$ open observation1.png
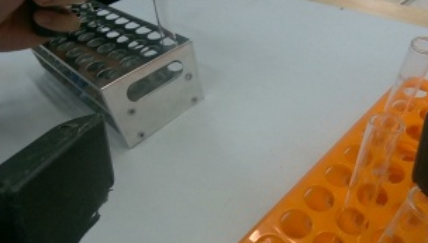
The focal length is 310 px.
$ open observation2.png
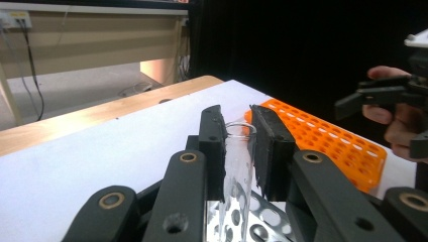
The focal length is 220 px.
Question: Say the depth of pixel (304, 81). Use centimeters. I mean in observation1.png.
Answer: 34.8

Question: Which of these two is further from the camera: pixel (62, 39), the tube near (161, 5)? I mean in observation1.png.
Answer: pixel (62, 39)

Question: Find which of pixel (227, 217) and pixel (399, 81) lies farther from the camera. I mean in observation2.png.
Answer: pixel (399, 81)

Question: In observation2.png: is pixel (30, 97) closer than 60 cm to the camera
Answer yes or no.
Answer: no

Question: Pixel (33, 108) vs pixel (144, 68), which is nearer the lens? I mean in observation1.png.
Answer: pixel (144, 68)

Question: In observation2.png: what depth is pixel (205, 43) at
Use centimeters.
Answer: 146.3

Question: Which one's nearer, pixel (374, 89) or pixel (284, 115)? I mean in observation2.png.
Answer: pixel (374, 89)

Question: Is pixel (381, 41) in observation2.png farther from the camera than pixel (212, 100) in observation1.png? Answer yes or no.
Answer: yes

